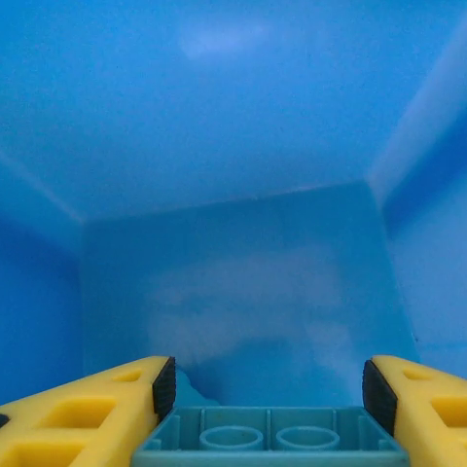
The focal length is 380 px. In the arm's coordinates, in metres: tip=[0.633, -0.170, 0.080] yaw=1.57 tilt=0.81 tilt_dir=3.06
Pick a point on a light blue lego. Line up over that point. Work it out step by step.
Light blue lego: at (269, 438)
Spot straight below the gripper: (259, 376)
Gap right in the image ≈ 0.000 m
Gap up in the image ≈ -0.013 m
Image right, in the arm's axes = (cos(yaw), sin(yaw)) = (cos(1.57), sin(1.57)) = (0.001, 1.000)
Image up, in the arm's axes = (-sin(yaw), cos(yaw)) = (-1.000, 0.001)
Move = gap right * image right + gap up * image up = 0.000 * (0.001, 1.000) + (-0.013) * (-1.000, 0.001) = (0.013, 0.000) m
Goal = tip + move = (0.633, -0.170) + (0.013, 0.000) = (0.646, -0.170) m
Length of the move = sqrt(0.013^2 + 0.000^2) = 0.013 m
Lined up to begin with (within 0.02 m)? 0.013 < 0.02, so yes
